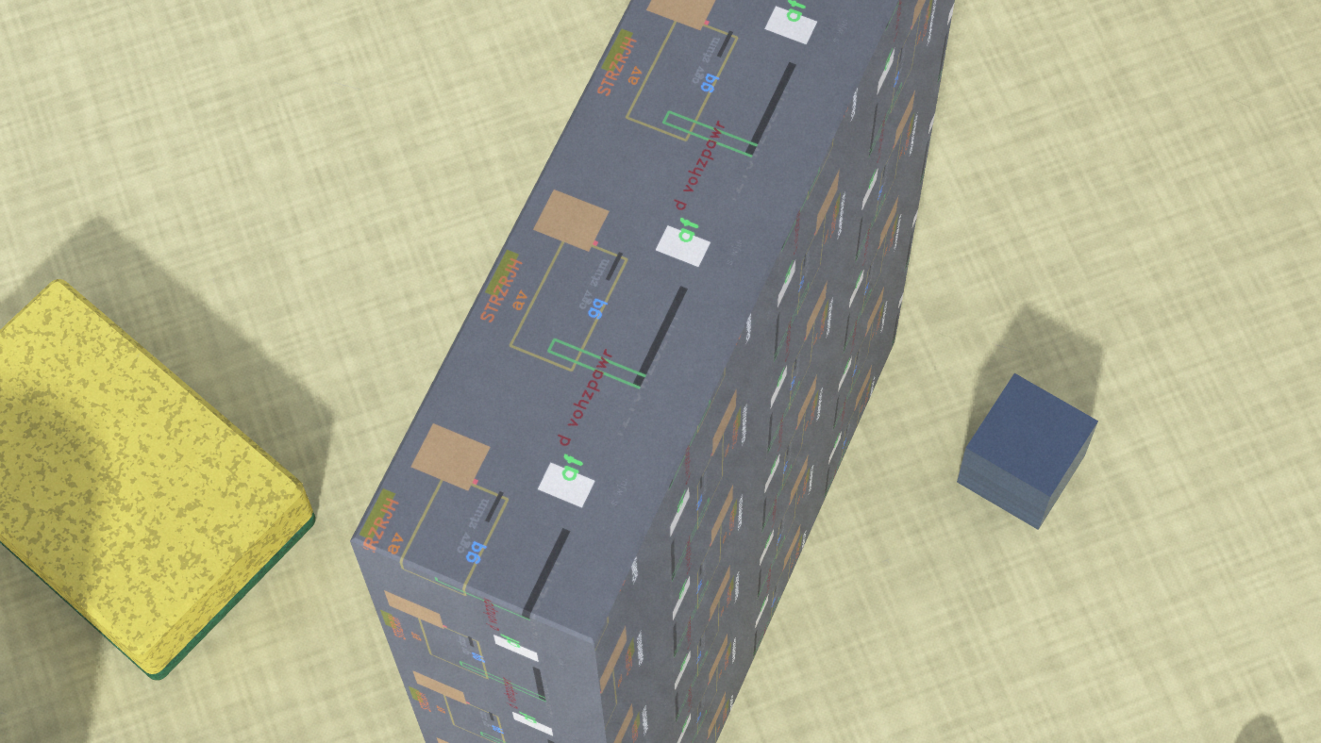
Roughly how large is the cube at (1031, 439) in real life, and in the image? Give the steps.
Physical span ≈ 4.0 cm
Opposite edges: (994, 504), (1057, 397)
Apparent span = √((1057 - 994)² + (504 - 397)²) = 124 px
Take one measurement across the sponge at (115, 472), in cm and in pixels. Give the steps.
Physical span ≈ 7.4 cm
Opposite edges: (29, 568), (191, 389)
Apparent span = √((191 - 29)² + (568 - 389)²) = 241 px
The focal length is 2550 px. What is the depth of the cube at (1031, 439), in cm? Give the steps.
Distance = focal length · physical span / apparent span = 2550 · 4.0 / 124 = 82.3 cm
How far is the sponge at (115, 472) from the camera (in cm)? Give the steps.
Distance = focal length · physical span / apparent span = 2550 · 7.4 / 241 = 78.3 cm
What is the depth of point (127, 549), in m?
0.778
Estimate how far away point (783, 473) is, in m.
0.680
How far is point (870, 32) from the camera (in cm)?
54.3
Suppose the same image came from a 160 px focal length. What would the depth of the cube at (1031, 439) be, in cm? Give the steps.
Distance = focal length · physical span / apparent span = 160 · 4.0 / 124 = 5.2 cm
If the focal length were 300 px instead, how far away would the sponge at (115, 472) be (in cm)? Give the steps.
Distance = focal length · physical span / apparent span = 300 · 7.4 / 241 = 9.2 cm
